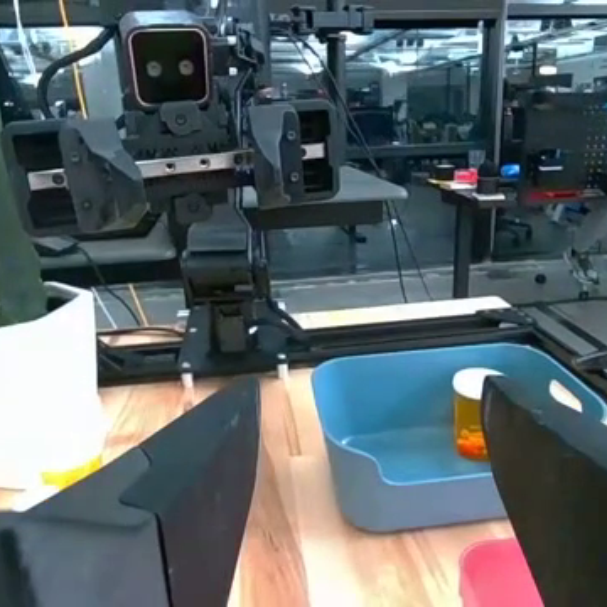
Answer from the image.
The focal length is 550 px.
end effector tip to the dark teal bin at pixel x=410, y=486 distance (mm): 275
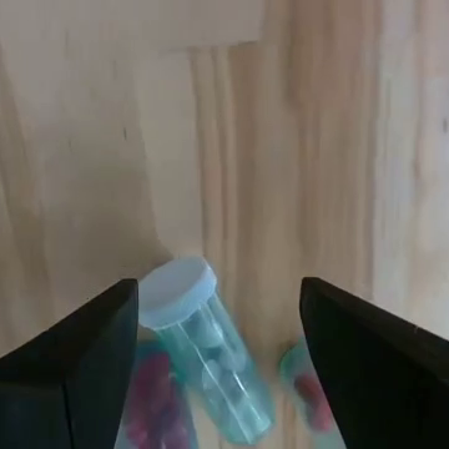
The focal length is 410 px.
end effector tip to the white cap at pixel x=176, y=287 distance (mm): 18
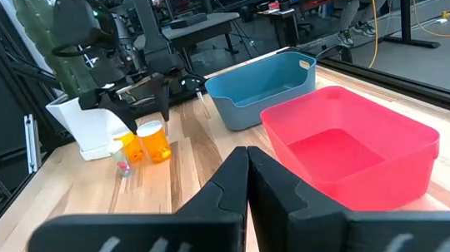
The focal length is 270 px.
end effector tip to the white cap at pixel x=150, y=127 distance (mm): 413
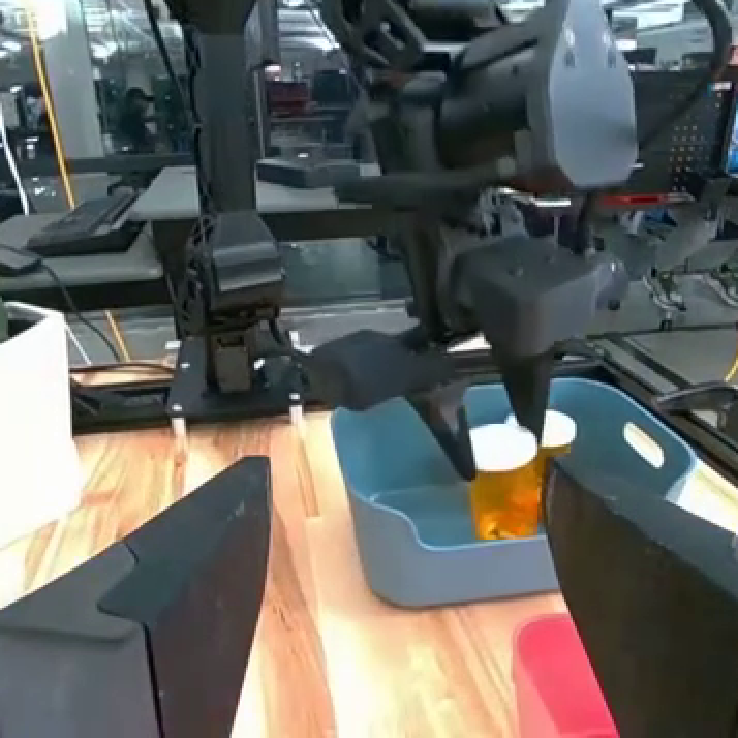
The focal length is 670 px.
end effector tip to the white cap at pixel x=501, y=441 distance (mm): 325
